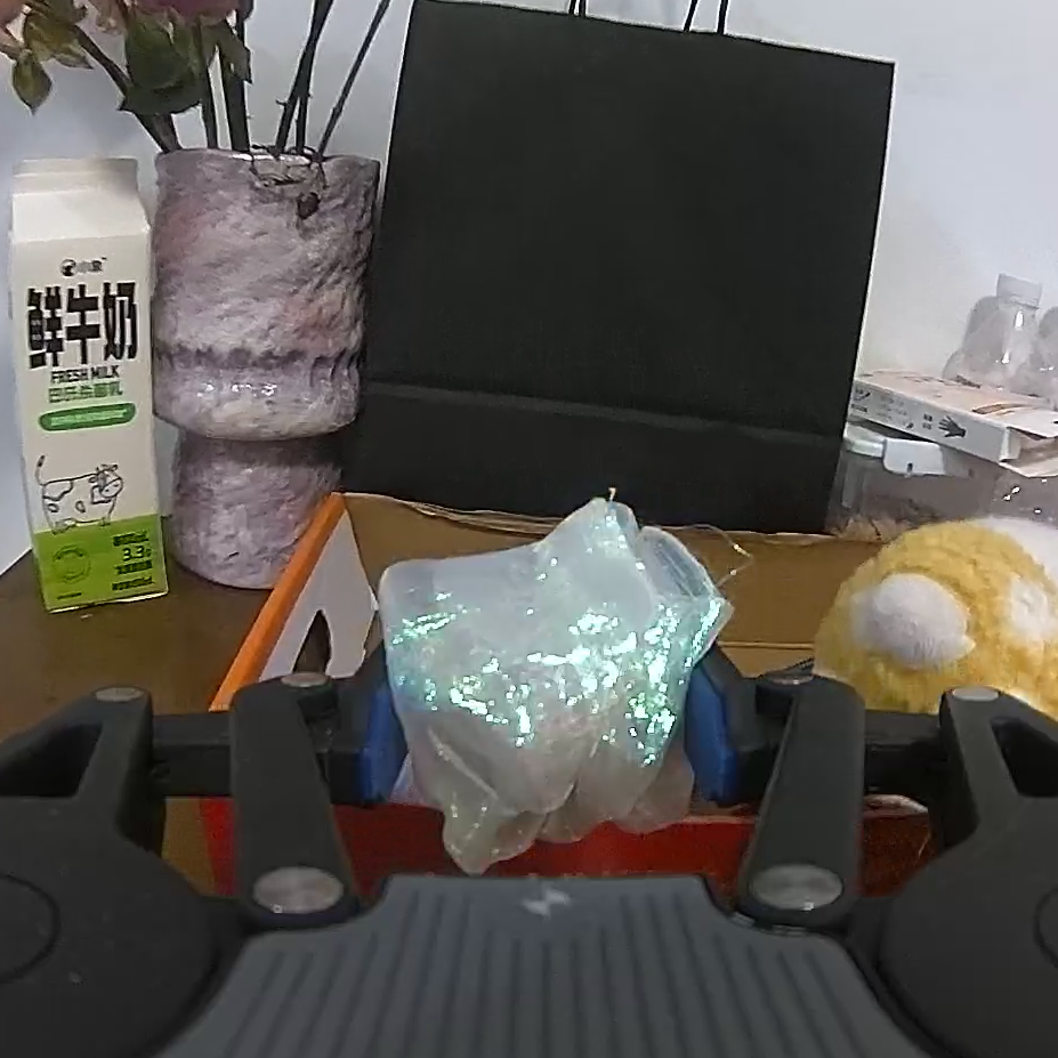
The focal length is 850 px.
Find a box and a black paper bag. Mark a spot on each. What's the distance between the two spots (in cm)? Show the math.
Box: pixel (975, 420), depth ≈ 42.0 cm
Black paper bag: pixel (620, 266), depth ≈ 41.8 cm
Difference in the image plane ≈ 20.9 cm
Depth difference = 42.0 - 41.8 = 0.2 cm
Straight-line distance = √(difference in the image plane² + depth difference²) = √(20.9² + 0.2²) = 20.9 cm
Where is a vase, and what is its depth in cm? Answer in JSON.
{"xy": [258, 240], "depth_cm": 39.4}
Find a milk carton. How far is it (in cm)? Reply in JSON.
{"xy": [81, 271], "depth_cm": 36.2}
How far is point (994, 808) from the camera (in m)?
0.068
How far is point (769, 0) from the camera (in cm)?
48.4
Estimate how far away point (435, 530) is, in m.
0.433
